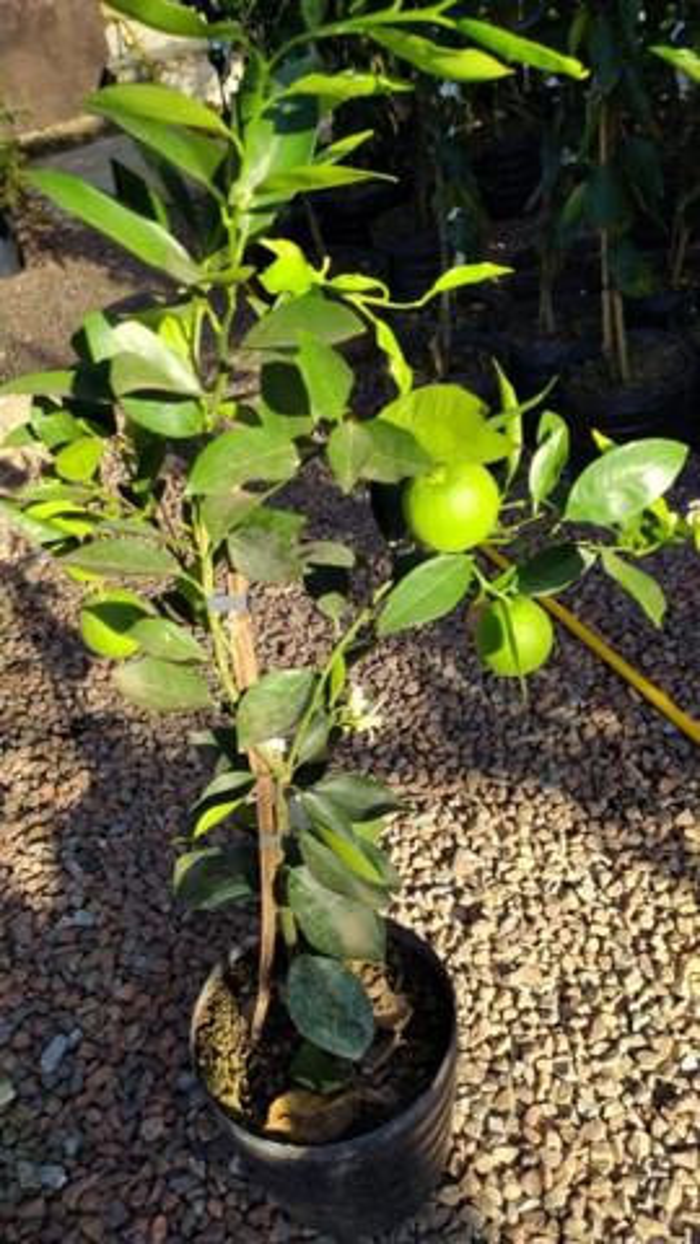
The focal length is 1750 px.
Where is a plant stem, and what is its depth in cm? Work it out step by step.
Location: (265, 807)
Endpoints: (239, 574), (260, 1035)
Span in the image = √((260 − 239)² + (1035 − 574)²) = 461 px
True span ≈ 31.4 cm
Distance from the camera = focal length × true span / span in the image = 1750 × 31.4 / 461 = 119.2 cm
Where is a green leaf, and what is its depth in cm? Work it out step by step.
Location: (120, 224)
Endpoints: (35, 172), (203, 278)
Span in the image = √((203 − 35)² + (278 − 172)²) = 199 px
True span ≈ 11.1 cm
Distance from the camera = focal length × true span / span in the image = 1750 × 11.1 / 199 = 97.6 cm
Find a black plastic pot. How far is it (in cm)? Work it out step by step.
Location: (361, 1159)
Endpoints: (296, 1219), (455, 1004)
Span in the image = √((455 − 296)² + (1219 − 1004)²) = 267 px
True span ≈ 20.3 cm
Distance from the camera = focal length × true span / span in the image = 1750 × 20.3 / 267 = 133.1 cm
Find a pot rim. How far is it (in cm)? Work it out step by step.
Location: (374, 1131)
Endpoints: (216, 1113), (455, 1022)
Span in the image = √((455 − 216)² + (1113 − 1022)²) = 256 px
True span ≈ 18.8 cm
Distance from the camera = focal length × true span / span in the image = 1750 × 18.8 / 256 = 128.5 cm
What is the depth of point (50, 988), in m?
1.65
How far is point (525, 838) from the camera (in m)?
1.73
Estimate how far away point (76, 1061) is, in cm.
157.7
